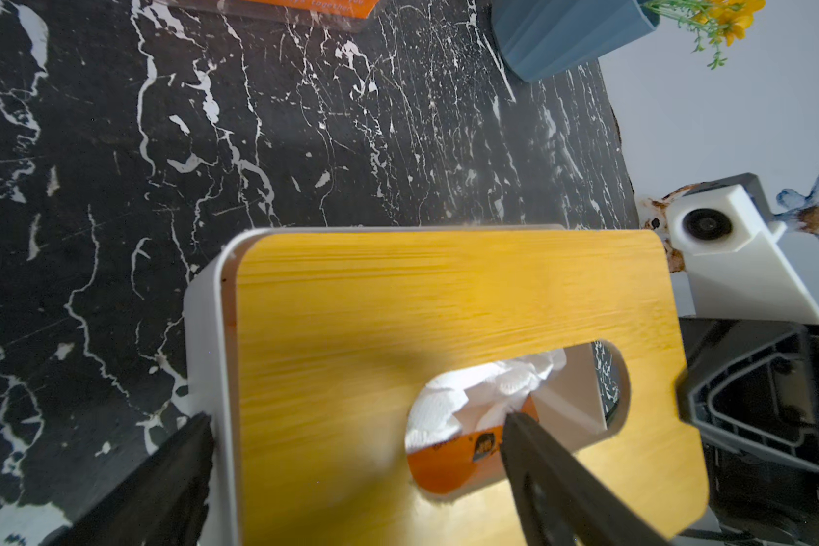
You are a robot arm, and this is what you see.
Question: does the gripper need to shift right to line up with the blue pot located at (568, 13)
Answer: Yes.

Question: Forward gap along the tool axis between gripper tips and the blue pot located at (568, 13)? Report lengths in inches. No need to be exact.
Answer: 12 inches.

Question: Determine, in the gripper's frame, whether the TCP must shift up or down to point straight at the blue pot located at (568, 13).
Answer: Up.

